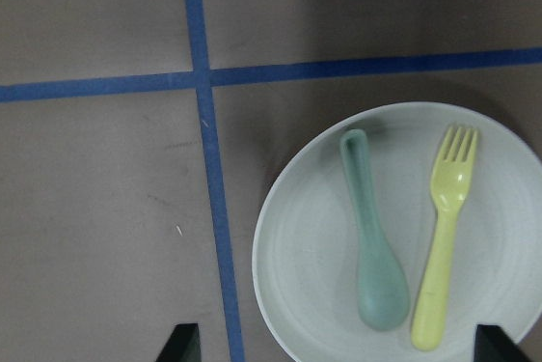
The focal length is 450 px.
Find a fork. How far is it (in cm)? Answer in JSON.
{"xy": [451, 176], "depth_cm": 27.9}
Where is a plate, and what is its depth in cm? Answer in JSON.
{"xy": [509, 243], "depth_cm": 31.5}
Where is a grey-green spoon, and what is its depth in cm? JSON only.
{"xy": [382, 284], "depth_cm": 30.9}
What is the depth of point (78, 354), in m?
0.318
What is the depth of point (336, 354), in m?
0.329
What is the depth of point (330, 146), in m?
0.281
